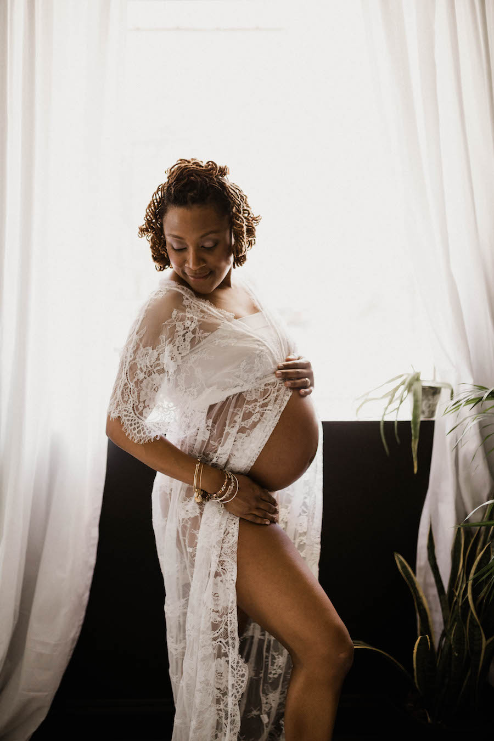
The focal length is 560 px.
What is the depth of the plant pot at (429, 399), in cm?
188.2
